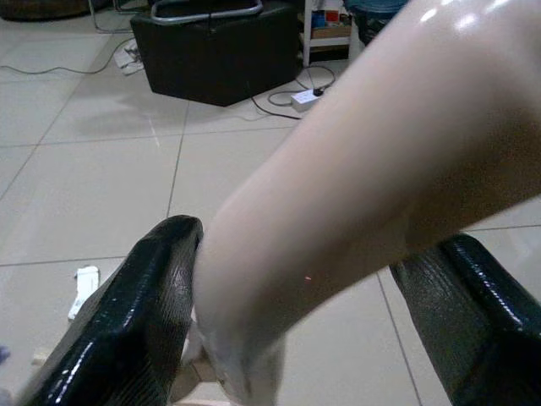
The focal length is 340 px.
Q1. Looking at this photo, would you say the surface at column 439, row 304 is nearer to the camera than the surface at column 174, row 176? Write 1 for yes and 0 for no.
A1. 1

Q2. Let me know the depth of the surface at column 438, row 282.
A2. 2.8 in.

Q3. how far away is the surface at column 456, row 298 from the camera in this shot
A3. 2.6 in.

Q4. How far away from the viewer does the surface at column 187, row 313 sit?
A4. 3.1 in.

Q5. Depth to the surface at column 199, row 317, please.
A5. 2.9 in.

